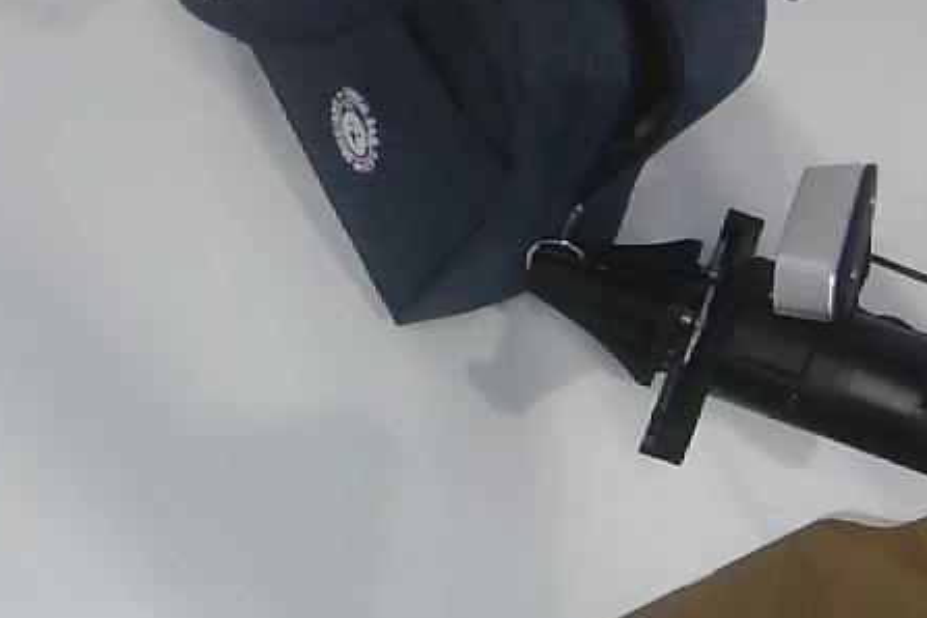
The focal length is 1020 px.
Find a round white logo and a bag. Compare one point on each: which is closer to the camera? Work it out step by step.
Round white logo: at (349, 113), depth ≈ 41.8 cm
Bag: at (473, 123), depth ≈ 37.1 cm
Compare the depths: 37.1 < 41.8
Closer to the camera: bag
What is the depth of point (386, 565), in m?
0.45
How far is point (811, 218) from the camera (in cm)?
35.6
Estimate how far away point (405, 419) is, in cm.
47.2
